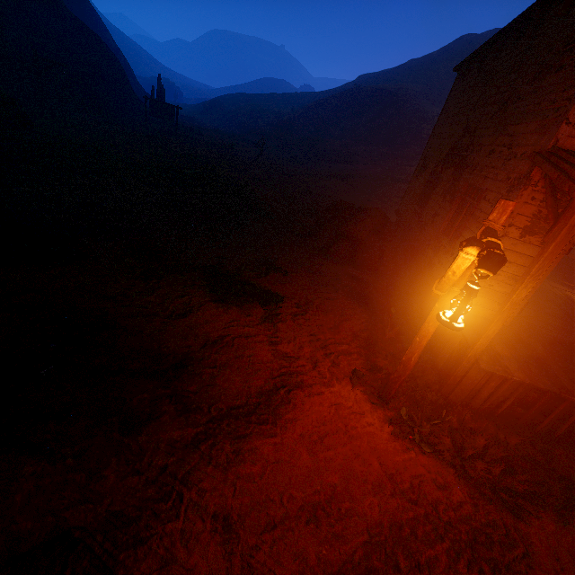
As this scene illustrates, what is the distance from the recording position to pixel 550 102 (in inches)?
200

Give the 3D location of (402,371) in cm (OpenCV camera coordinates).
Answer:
(175, 129, 440)

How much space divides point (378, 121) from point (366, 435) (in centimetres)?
3939

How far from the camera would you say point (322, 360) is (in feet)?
17.3

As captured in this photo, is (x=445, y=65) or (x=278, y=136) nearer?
(x=278, y=136)

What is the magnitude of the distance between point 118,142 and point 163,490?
1866 cm

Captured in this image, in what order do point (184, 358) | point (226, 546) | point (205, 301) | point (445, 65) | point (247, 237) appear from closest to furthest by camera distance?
point (226, 546)
point (184, 358)
point (205, 301)
point (247, 237)
point (445, 65)

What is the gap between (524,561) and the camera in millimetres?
3268

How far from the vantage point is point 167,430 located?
3500 mm

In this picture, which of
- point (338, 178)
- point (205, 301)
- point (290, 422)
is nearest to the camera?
point (290, 422)

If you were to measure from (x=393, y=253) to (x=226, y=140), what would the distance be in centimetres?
2807

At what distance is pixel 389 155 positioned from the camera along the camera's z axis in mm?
28562

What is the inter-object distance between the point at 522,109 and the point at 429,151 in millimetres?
7119

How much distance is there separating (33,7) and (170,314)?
31.6 meters

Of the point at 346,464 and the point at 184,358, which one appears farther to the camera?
the point at 184,358

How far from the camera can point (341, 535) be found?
9.98ft

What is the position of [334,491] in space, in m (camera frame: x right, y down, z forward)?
(0.56, 2.42, 3.40)

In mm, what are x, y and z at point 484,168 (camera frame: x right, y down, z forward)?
(4643, -2803, 6770)

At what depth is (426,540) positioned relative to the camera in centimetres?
320

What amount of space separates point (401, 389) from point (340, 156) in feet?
96.3

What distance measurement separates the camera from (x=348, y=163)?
93.2 ft

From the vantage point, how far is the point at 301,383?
185 inches

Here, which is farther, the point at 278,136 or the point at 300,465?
the point at 278,136
